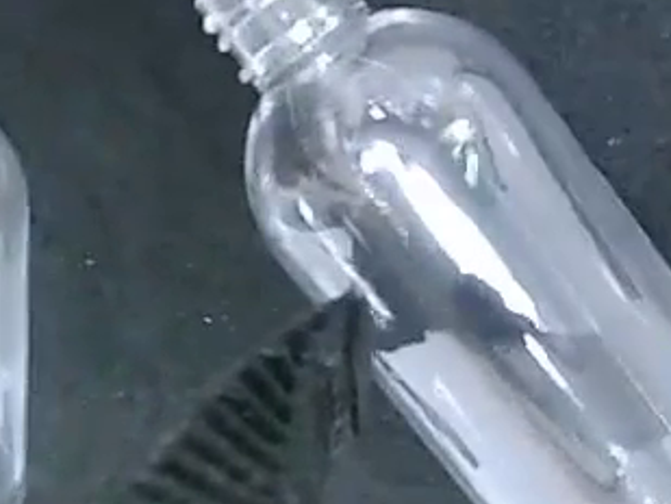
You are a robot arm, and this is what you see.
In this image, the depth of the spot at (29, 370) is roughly 20.4 cm.
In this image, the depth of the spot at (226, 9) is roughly 13.9 cm.
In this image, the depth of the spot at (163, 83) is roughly 15.7 cm.
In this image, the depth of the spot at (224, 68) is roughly 15.2 cm.
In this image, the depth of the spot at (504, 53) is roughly 13.6 cm.
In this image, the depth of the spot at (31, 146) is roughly 17.2 cm.
